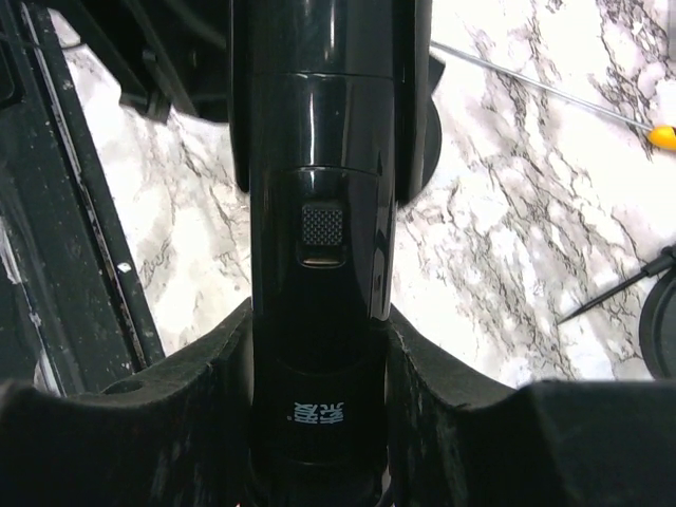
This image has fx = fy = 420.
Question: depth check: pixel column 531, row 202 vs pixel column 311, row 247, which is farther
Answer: pixel column 531, row 202

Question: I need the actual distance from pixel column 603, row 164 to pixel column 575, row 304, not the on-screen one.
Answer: 10.0 cm

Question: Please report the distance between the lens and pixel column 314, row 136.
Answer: 10.0 cm

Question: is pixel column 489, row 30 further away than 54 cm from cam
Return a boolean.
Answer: false

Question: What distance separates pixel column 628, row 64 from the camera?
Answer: 28.4 cm

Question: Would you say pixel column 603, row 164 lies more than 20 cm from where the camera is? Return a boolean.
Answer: true

